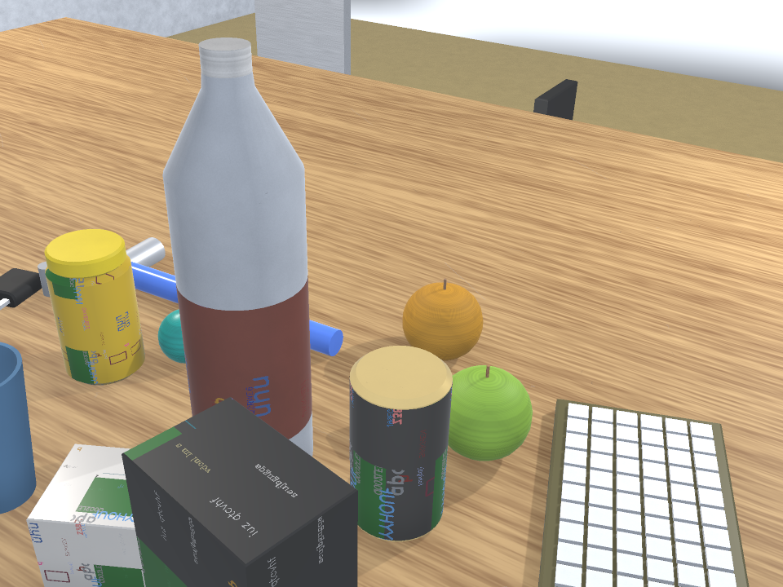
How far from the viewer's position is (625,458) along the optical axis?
629 mm

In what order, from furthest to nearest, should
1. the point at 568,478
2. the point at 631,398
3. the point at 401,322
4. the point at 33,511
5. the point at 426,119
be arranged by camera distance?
1. the point at 426,119
2. the point at 401,322
3. the point at 631,398
4. the point at 568,478
5. the point at 33,511

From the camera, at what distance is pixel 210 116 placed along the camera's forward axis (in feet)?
1.620

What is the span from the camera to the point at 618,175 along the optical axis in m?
1.146

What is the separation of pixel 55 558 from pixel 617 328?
53.4 centimetres

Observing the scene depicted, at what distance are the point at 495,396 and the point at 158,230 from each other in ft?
1.701

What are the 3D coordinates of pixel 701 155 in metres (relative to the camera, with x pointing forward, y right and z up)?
(1.219, 0.448, 0.200)

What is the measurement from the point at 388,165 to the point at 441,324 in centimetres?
48.3

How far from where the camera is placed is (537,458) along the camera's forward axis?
65.2cm

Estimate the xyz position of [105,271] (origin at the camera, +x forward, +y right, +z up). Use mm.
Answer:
(668, -226, 18)

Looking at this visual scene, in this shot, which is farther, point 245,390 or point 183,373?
point 183,373

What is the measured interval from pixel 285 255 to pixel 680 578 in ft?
1.057

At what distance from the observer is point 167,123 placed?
1.282 metres

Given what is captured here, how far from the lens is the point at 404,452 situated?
0.530 metres

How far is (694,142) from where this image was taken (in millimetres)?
3708

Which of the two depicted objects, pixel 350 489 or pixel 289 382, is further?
pixel 289 382

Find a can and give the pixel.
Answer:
[399,440]

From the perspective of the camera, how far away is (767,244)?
3.209ft
